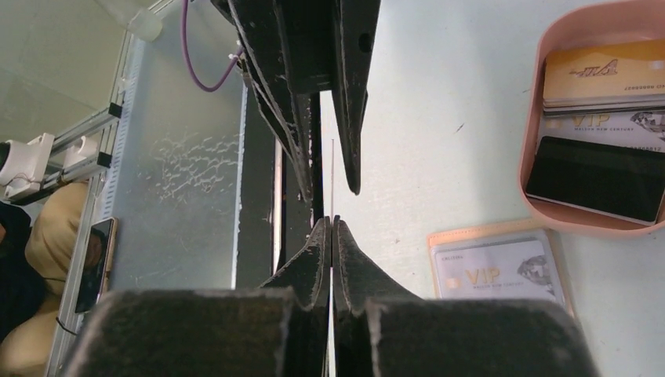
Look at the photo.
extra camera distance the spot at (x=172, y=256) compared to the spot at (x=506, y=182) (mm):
203
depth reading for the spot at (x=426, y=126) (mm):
370
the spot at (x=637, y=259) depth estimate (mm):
250
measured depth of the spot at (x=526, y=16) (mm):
349
